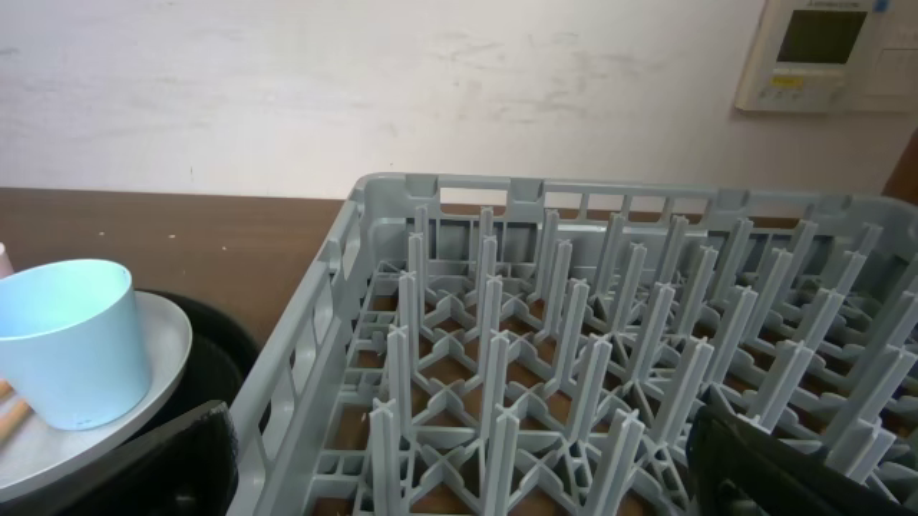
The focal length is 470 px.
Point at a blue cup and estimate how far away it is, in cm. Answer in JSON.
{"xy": [75, 363], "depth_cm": 25.1}
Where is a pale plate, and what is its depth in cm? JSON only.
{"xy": [46, 452], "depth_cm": 27.1}
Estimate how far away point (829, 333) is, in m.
0.39
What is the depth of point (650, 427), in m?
0.29
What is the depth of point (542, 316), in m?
0.40
